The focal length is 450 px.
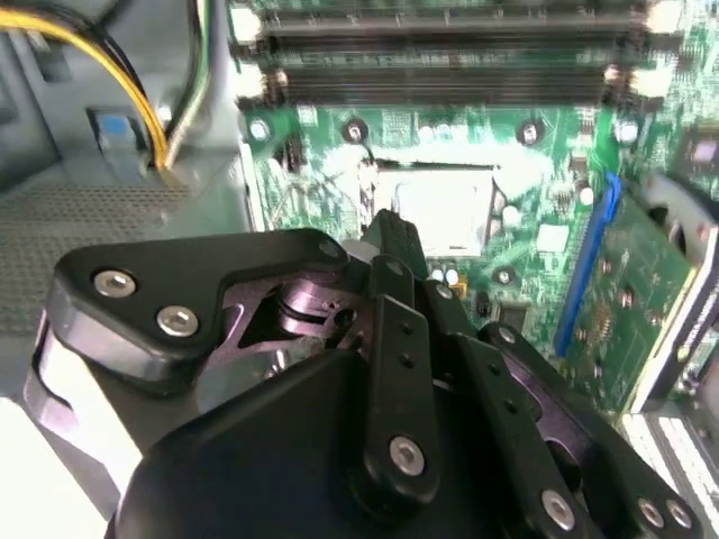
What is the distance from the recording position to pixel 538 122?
18.6 centimetres

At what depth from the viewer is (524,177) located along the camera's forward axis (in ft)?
0.658

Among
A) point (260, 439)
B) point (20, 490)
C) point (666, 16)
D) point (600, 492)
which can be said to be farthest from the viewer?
point (666, 16)

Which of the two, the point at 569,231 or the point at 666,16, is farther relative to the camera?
the point at 569,231

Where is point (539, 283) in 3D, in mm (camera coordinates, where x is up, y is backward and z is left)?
(-9, -232, -95)

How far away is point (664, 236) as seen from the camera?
153 mm

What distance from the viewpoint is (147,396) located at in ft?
0.220

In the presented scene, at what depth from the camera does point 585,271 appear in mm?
212

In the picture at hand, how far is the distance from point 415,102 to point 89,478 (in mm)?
170

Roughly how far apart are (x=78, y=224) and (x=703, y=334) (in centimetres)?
22.8

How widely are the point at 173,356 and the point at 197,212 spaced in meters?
0.122

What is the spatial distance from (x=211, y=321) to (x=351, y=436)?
0.096ft

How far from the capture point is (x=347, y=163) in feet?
0.677

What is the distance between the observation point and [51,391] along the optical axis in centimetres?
7.7

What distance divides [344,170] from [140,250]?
0.139 meters

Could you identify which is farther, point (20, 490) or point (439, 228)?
point (439, 228)

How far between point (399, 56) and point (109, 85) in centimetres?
13.7

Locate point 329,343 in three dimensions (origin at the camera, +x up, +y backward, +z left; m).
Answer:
(-0.020, -0.116, 0.007)

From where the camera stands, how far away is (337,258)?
0.114 metres

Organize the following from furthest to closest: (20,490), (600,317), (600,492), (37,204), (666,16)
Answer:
(600,317)
(37,204)
(666,16)
(20,490)
(600,492)

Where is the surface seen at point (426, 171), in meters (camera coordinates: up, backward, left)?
(0.043, -0.199, -0.030)

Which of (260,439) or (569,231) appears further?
(569,231)

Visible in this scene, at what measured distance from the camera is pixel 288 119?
198 mm
